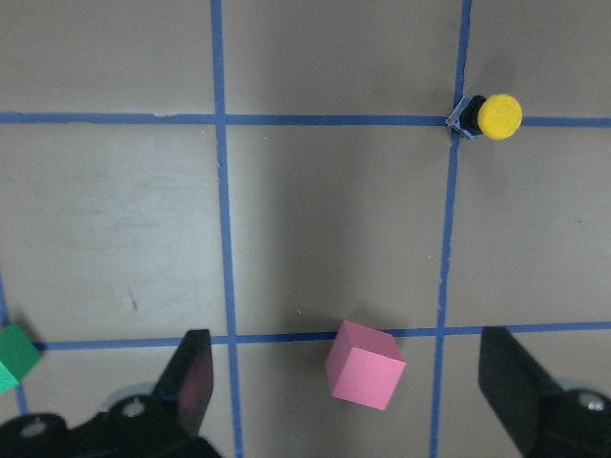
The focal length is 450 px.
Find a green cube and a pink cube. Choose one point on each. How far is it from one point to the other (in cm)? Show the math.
Green cube: pixel (20, 355), depth ≈ 45.4 cm
Pink cube: pixel (366, 363), depth ≈ 44.9 cm
Offset across the image ≈ 35.2 cm
Depth offset = 45.4 − 44.9 = 0.5 cm
Total distance = √(offset across the image² + depth offset²) = √(35.2² + 0.5²) = 35.2 cm
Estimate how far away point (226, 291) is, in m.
0.481
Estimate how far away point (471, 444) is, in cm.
55.8
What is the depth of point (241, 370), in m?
0.506
